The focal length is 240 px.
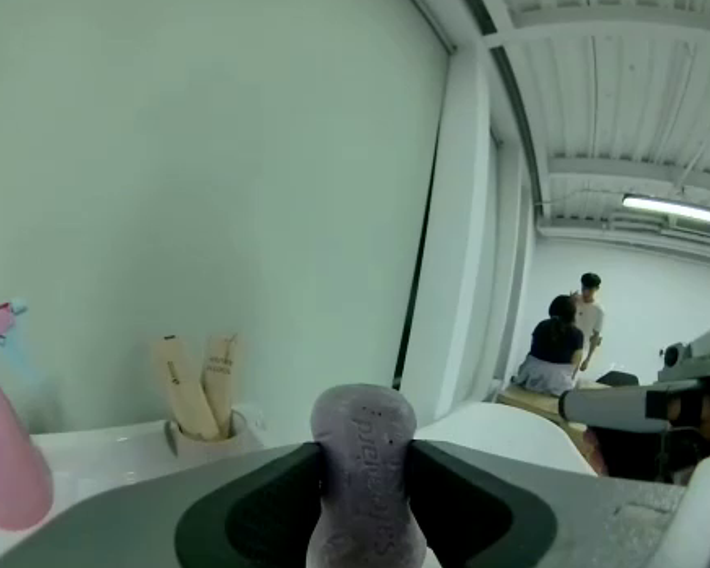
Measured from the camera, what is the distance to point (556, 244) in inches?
124.99

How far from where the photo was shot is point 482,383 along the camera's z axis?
1.697 m

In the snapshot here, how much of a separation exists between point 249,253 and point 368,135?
0.534m

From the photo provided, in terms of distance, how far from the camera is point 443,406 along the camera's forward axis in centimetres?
100.9

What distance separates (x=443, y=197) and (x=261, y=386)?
1.039m

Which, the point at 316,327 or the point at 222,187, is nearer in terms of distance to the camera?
the point at 222,187

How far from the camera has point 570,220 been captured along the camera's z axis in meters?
3.057

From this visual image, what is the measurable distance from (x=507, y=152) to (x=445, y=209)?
4.842ft

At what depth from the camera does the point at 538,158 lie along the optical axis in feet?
6.641

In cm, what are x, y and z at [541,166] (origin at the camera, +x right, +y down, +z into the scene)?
(193.8, -130.7, 212.3)

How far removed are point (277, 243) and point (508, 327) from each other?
8.410 ft

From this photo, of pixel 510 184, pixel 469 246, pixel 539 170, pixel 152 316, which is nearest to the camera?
pixel 152 316

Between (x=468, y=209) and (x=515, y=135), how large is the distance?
1517 mm

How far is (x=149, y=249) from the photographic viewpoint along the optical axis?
354 millimetres

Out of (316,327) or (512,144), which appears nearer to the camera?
(316,327)

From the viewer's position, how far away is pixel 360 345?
2.523 ft

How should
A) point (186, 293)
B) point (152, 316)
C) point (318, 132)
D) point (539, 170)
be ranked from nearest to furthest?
point (152, 316) → point (186, 293) → point (318, 132) → point (539, 170)

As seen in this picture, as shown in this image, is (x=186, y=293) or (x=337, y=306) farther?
(x=337, y=306)

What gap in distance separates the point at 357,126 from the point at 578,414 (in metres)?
0.820

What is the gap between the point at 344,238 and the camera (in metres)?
0.687

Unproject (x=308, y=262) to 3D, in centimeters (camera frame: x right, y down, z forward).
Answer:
(-11.4, -5.3, 60.4)

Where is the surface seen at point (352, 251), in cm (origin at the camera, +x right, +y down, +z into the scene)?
(-0.7, -9.5, 71.4)

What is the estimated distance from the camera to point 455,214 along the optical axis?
3.374ft
